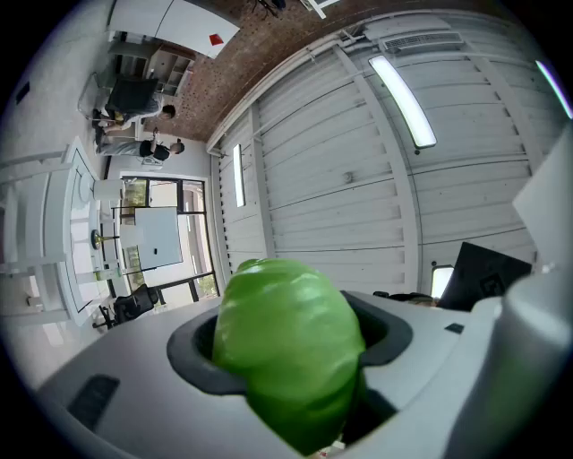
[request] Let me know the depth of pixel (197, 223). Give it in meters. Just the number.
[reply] 3.25
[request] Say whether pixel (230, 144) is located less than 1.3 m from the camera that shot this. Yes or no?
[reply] No
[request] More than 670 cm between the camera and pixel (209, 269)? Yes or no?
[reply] No
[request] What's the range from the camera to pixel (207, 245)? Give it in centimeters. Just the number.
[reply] 343
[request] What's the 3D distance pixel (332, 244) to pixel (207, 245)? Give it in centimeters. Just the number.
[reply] 333
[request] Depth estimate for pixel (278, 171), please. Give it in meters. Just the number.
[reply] 2.11
